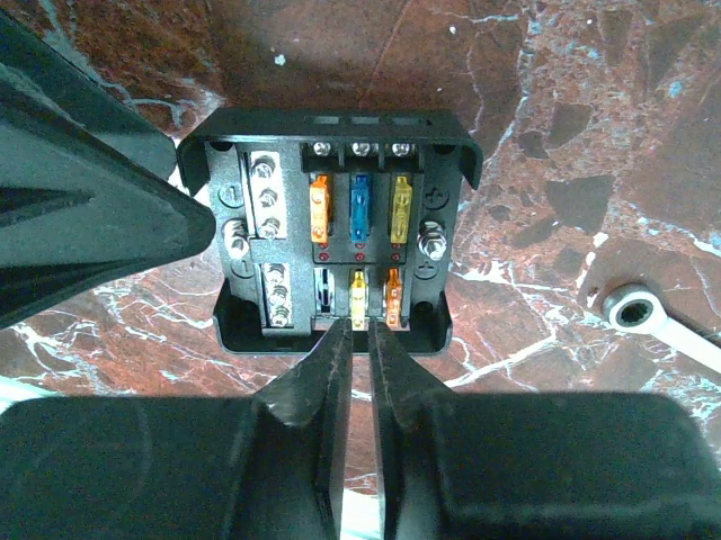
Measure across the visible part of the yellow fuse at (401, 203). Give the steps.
Actual size ≈ 2.1 cm
Opposite edges: (397, 243), (404, 176)
Size in pixels = √((404 - 397)² + (243 - 176)²) = 67 px
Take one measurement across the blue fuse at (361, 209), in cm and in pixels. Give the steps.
Actual size ≈ 2.1 cm
Opposite edges: (361, 174), (361, 242)
Size in pixels = 242 - 174 = 68 px
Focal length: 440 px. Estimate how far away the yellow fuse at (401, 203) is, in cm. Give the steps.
Distance = focal length × actual size / size in pixels = 440 × 2.1 / 67 = 13.8 cm
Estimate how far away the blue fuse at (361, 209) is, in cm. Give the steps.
Distance = focal length × actual size / size in pixels = 440 × 2.1 / 68 = 13.6 cm
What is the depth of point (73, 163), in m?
0.086
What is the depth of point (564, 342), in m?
0.211
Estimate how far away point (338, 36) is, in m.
0.136
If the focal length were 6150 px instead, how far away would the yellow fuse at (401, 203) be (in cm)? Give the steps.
Distance = focal length × actual size / size in pixels = 6150 × 2.1 / 67 = 192.8 cm
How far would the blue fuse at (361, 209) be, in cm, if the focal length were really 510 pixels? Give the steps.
Distance = focal length × actual size / size in pixels = 510 × 2.1 / 68 = 15.8 cm
